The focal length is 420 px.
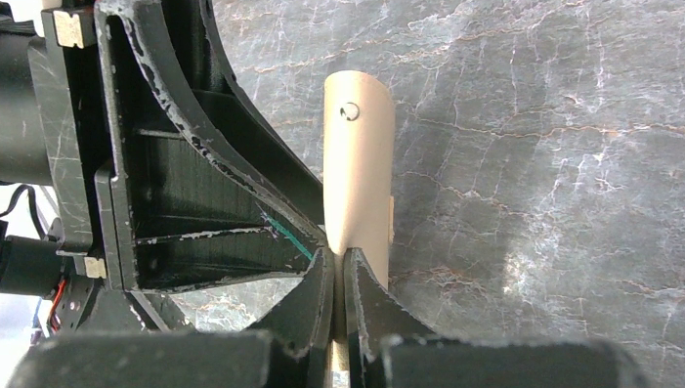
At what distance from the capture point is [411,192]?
0.223 metres

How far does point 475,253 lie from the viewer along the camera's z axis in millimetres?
191

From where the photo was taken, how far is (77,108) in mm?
130

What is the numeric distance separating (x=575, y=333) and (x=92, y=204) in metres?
0.181

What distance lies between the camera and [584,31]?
0.619 ft

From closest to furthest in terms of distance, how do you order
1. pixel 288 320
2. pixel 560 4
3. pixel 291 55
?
pixel 288 320 → pixel 560 4 → pixel 291 55

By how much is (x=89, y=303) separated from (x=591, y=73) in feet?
1.532

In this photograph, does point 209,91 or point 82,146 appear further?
point 209,91

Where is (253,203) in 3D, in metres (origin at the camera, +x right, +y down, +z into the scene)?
(-0.032, 0.004, 0.154)

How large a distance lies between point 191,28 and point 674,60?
189 millimetres

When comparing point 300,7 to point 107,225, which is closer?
point 107,225

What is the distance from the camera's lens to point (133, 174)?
0.138m

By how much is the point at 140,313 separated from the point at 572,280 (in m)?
0.346

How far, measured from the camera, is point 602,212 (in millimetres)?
163

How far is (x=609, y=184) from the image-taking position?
165mm

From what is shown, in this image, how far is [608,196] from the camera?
164 mm

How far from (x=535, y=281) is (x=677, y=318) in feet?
0.154

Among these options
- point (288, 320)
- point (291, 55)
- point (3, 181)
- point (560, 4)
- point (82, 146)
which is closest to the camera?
point (288, 320)

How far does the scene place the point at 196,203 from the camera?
153 millimetres

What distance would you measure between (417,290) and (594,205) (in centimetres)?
8.5

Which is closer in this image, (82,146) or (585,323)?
(82,146)

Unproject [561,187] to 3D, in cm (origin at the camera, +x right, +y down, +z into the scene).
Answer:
(9.2, -0.3, 17.6)

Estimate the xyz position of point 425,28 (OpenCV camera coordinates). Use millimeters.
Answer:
(49, -96, 249)
